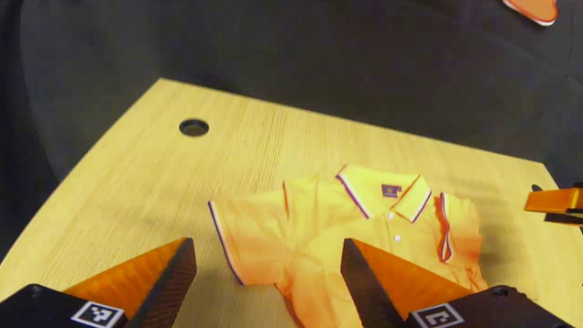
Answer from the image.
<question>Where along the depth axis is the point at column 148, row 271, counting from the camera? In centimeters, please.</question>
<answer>~11.2 centimetres</answer>
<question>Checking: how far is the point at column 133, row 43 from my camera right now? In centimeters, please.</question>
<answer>~48.6 centimetres</answer>
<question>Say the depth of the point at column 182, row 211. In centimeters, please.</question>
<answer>~38.8 centimetres</answer>
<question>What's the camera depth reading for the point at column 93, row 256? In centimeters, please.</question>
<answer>~29.8 centimetres</answer>
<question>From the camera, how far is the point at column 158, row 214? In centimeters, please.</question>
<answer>~37.3 centimetres</answer>
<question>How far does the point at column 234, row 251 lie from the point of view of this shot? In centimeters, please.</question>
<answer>~36.1 centimetres</answer>
